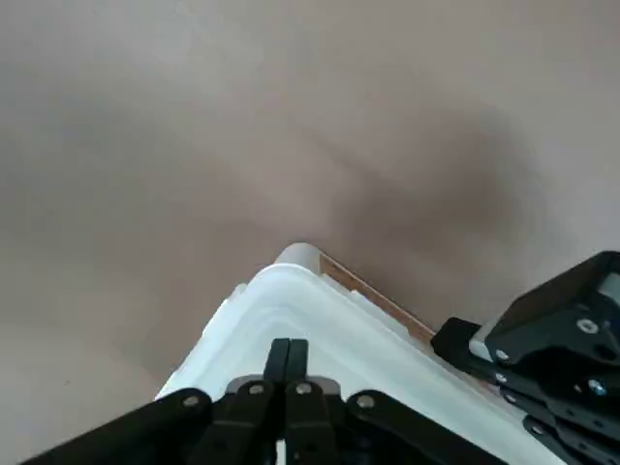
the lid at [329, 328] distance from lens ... 16.3 cm.
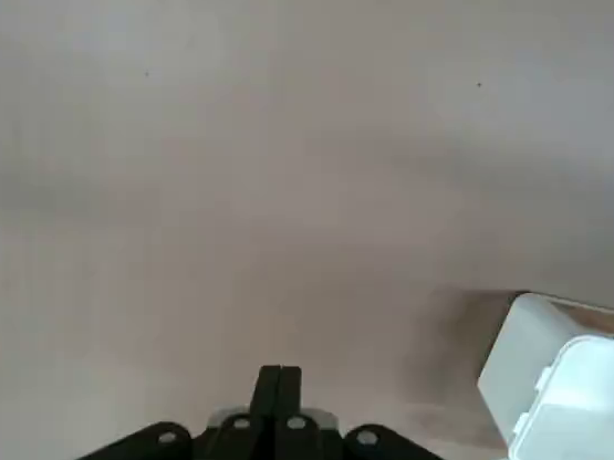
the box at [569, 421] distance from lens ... 46.9 cm.
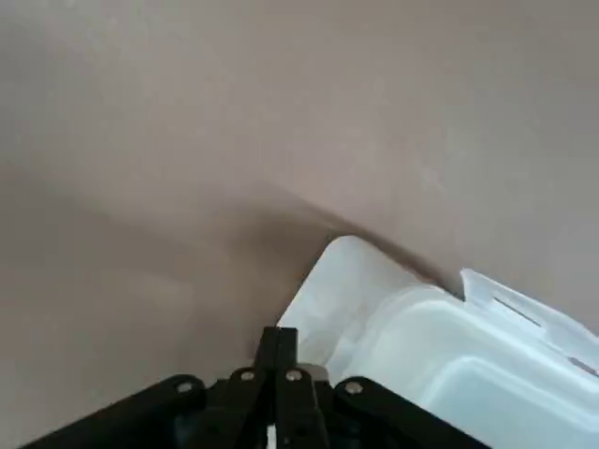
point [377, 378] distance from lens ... 13.8 cm.
